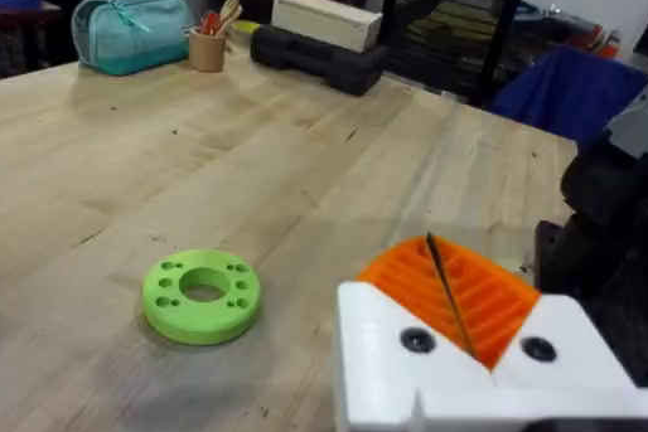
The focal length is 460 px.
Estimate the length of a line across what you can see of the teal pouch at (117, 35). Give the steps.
Real size ~ 18.6 cm
Edge pixels: (73, 39), (188, 30)
Size in pixels = sqrt((188 - 73)**2 + (39 - 30)**2) = 115 px
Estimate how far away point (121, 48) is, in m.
0.663
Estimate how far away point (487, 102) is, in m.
1.586
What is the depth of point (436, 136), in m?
0.739
